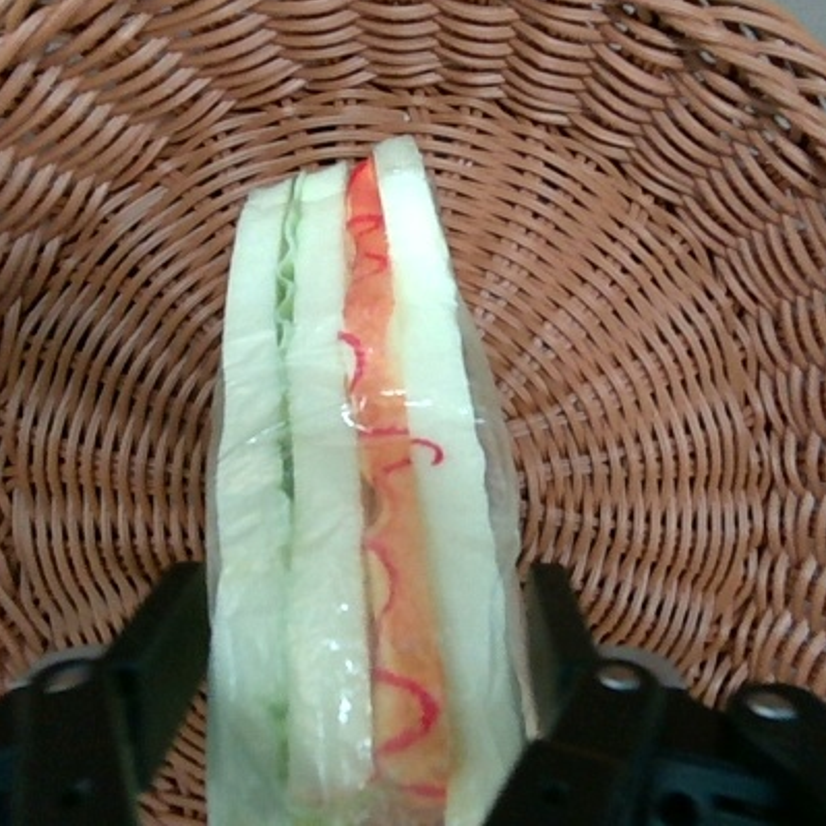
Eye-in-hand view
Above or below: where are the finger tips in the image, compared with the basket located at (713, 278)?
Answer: below
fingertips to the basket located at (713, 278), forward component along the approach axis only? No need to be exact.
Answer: about 7 cm
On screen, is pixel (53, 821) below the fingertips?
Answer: yes
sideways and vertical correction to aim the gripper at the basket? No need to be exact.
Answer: right: 9 cm and up: 6 cm
